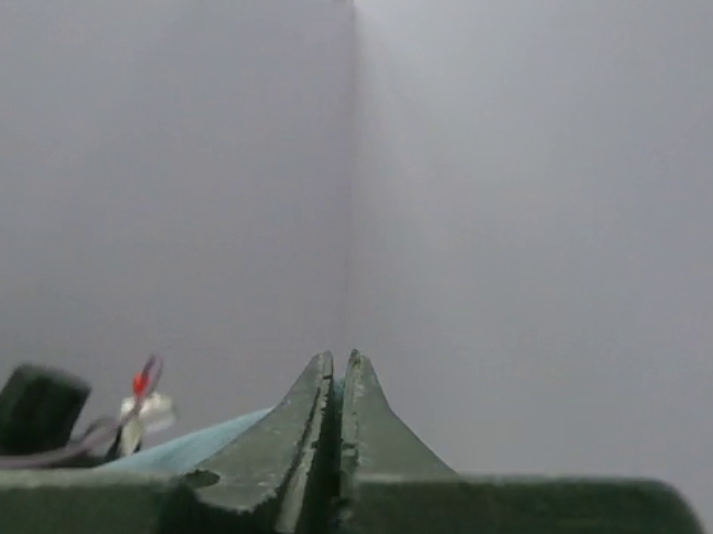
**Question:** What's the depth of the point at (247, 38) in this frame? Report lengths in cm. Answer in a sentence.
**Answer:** From the viewpoint of this photo, the point at (247, 38) is 91.0 centimetres away.

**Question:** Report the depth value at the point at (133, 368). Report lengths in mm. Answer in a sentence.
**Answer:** From where the picture was taken, the point at (133, 368) is about 904 millimetres away.

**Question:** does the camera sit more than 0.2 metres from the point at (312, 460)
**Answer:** No

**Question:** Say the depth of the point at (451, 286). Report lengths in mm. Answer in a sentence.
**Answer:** The depth of the point at (451, 286) is 804 millimetres.

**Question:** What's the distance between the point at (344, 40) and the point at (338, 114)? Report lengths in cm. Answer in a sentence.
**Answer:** The point at (344, 40) and the point at (338, 114) sit about 11.6 centimetres from each other.

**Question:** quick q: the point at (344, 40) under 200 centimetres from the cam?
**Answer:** Yes

